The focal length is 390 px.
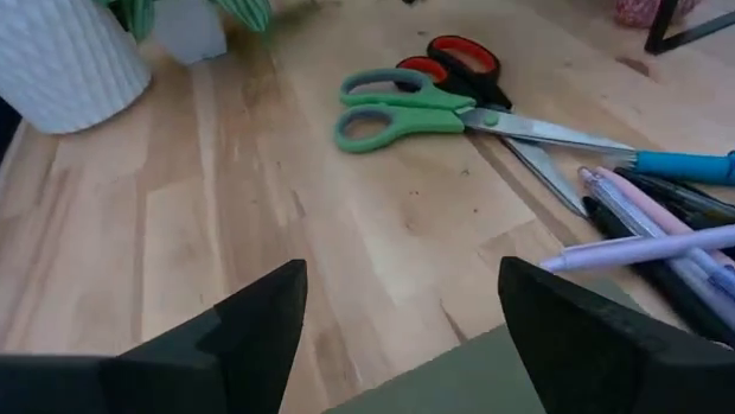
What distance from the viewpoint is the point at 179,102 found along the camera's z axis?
1.178ft

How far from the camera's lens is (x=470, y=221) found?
8.44 inches

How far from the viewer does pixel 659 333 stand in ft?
0.21

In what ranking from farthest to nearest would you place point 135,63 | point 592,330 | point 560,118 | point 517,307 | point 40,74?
point 135,63
point 40,74
point 560,118
point 517,307
point 592,330

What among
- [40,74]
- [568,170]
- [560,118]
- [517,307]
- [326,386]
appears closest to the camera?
[517,307]

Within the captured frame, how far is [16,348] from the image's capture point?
0.22m

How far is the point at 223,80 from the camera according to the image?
370 millimetres

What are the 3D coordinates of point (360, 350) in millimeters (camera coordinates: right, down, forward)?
(-3, 67, 180)

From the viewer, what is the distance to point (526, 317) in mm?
91

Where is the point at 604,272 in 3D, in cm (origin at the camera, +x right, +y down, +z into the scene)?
(11.2, 3.1, 18.1)

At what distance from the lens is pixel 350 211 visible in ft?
0.77

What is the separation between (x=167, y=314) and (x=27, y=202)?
197mm

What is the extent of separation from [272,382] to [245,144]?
0.810 ft

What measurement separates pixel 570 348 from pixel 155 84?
17.15 inches

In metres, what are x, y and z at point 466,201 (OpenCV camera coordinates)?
(0.057, -0.003, 0.223)

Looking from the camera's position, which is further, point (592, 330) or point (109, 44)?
point (109, 44)

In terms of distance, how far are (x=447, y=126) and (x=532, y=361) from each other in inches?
7.37

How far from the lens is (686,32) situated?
0.28 m

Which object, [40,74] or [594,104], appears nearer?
[594,104]

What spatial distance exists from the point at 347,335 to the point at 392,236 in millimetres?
60

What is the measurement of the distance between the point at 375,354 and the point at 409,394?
1.69 inches

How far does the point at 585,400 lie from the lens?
7.1 cm

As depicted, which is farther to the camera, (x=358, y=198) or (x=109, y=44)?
(x=109, y=44)
